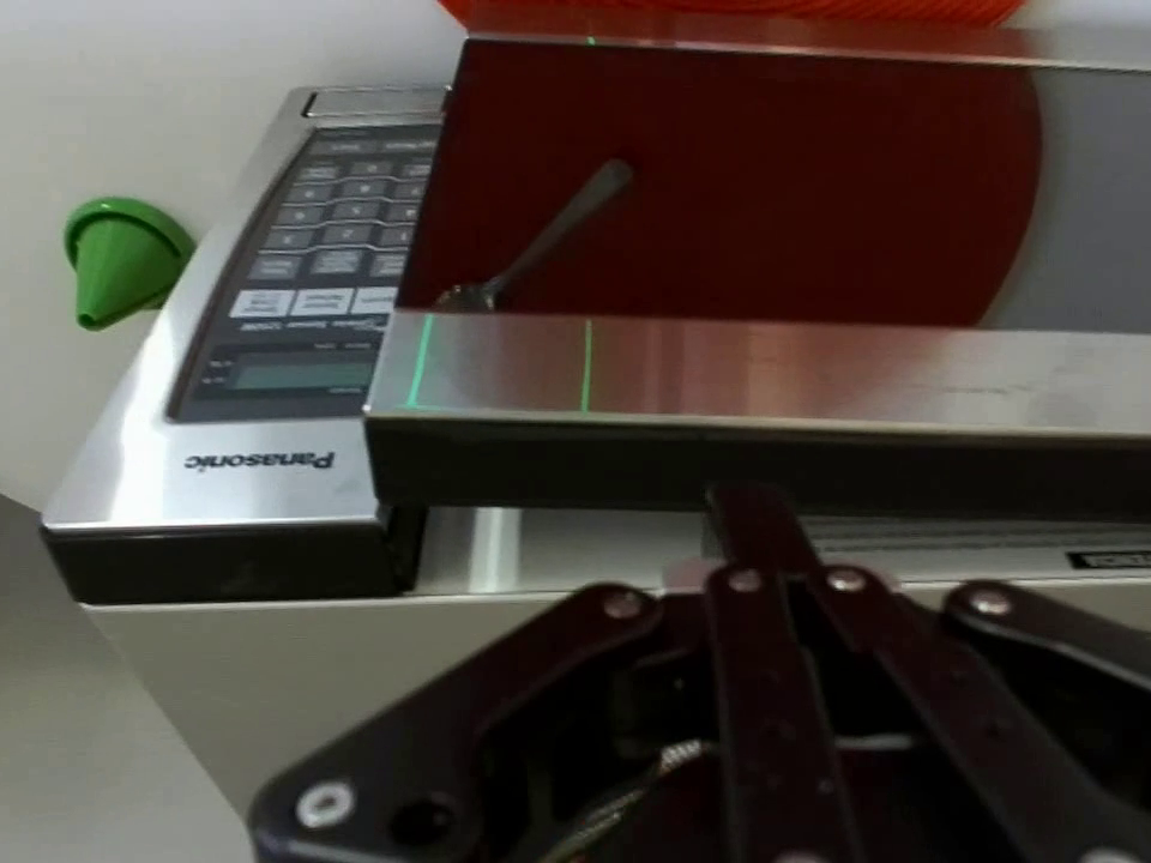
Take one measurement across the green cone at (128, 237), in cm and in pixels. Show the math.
Real span ≈ 6.4 cm
Edge pixels: (122, 196), (140, 311)
Apparent span = √((140 − 122)² + (311 − 196)²) = 116 px
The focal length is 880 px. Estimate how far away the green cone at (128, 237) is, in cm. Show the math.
Depth = focal length × real span / apparent span = 880 × 6.4 / 116 = 48.6 cm
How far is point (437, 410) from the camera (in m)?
0.200
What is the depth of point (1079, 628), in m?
0.114
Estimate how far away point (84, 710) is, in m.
0.711
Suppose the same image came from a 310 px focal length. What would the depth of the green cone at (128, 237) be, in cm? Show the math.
Depth = focal length × real span / apparent span = 310 × 6.4 / 116 = 17.1 cm
